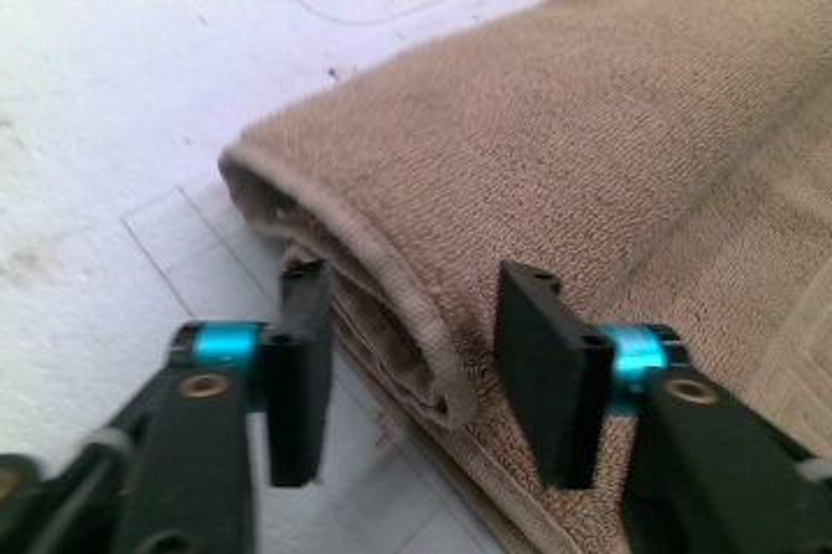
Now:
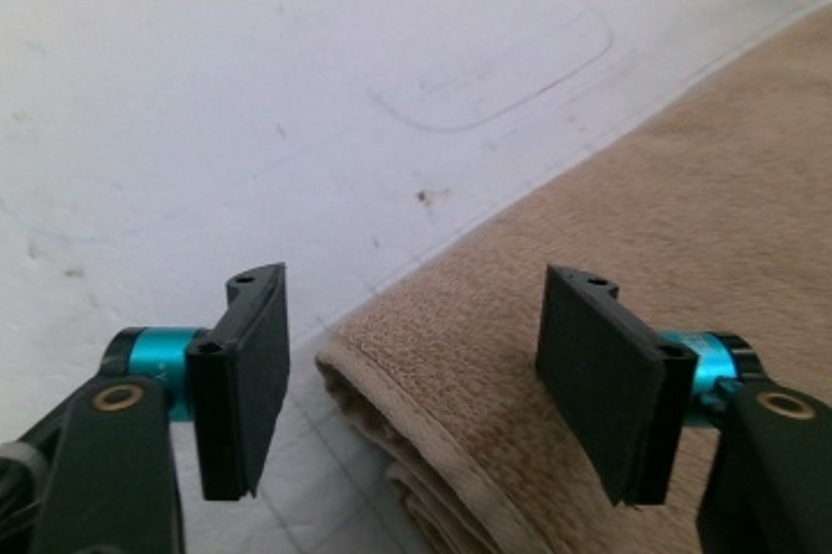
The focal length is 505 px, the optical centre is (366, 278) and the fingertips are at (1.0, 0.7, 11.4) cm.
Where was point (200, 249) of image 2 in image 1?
[122, 107]
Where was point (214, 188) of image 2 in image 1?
[137, 61]
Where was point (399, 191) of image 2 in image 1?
[311, 67]
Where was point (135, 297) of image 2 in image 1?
[59, 143]
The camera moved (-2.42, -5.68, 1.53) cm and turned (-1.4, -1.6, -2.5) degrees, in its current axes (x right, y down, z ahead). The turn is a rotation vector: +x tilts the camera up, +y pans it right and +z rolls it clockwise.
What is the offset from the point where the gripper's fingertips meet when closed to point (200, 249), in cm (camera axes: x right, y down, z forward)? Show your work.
Match in image 1: (122, 107)
Lens distortion: small
Without the rotation = (122, 107) rotated by (1.4, 1.6, 2.5) degrees = (145, 85)
Parallax in y = 85 - 249 = -164 px
Pixels from centre = 85 - 278 = -193 px
Depth = (focal length × move down - pixels from centre × move ahead) / parallax = (505 × (-5.68) - (-193) × 1.53) / (-164) = (-2868.4 - (-295.29)) / (-164) = -2573.11 / (-164) = 15.7 cm
Right of the camera = (x - centre x) × depth / focal length = (200 - 366) × 15.7 / 505 = -5.2 cm
Down from the camera = (y - centre y) × depth / focal length = (249 - 278) × 15.7 / 505 = -0.9 cm
Offset = (right, down, depth) - fingertips = (-5.2, -0.9, 15.7) - (1.0, 0.7, 11.4) = (-6.2, -1.6, 4.3) cm
Would the fingertips close on that exact spot? no
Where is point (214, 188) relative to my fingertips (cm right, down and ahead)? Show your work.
Match in image 1: (137, 61)
Lens distortion: small
Without the rotation = (137, 61) rotated by (1.4, 1.6, 2.5) degrees = (161, 39)
Parallax in y = 39 - 188 = -149 px
Pixels from centre = 39 - 278 = -239 px
Depth = (focal length × move down - pixels from centre × move ahead) / parallax = (505 × (-5.68) - (-239) × 1.53) / (-149) = (-2868.4 - (-365.67)) / (-149) = -2502.73 / (-149) = 16.8 cm
Right of the camera = (x - centre x) × depth / focal length = (214 - 366) × 16.8 / 505 = -5.1 cm
Down from the camera = (y - centre y) × depth / focal length = (188 - 278) × 16.8 / 505 = -3.0 cm
Offset = (right, down, depth) - fingertips = (-5.1, -3.0, 16.8) - (1.0, 0.7, 11.4) = (-6.1, -3.7, 5.4) cm
Would the fingertips close on that exact spot? no
